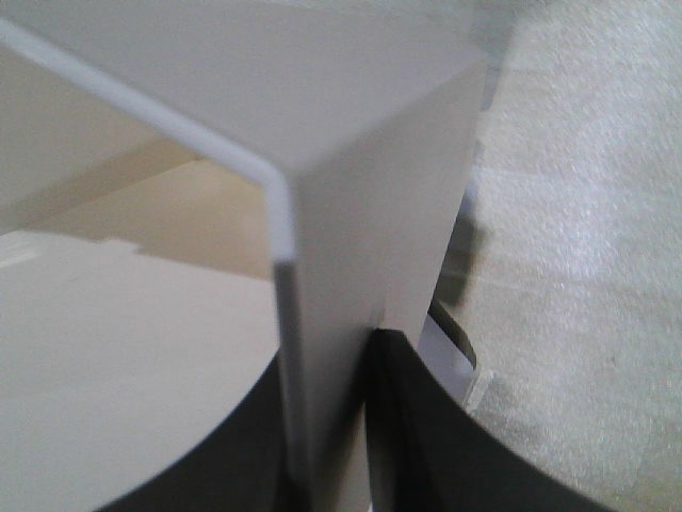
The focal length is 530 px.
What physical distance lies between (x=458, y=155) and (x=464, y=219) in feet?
1.770

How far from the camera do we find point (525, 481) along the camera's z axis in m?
0.065

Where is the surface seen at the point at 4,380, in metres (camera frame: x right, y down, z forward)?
(-0.184, 0.078, 0.290)

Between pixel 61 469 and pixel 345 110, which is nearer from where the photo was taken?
pixel 345 110

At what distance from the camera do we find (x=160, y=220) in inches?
16.67

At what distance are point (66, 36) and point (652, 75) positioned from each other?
2.340 ft

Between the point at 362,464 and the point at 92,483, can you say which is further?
the point at 92,483

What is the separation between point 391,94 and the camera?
0.123 metres

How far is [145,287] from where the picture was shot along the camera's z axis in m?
0.345

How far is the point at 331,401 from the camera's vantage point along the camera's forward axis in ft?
0.333

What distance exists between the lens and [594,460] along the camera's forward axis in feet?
2.327

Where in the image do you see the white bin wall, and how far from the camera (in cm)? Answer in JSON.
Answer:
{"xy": [352, 213], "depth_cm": 10.1}

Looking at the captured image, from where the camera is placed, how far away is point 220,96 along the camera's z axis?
9.0cm

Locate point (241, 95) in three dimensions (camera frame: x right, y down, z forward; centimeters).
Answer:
(-1.8, -2.5, 9.3)

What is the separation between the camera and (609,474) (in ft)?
2.318

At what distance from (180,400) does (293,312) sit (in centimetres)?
20.3

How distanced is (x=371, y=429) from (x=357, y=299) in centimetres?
2.7

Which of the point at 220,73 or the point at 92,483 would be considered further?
the point at 92,483
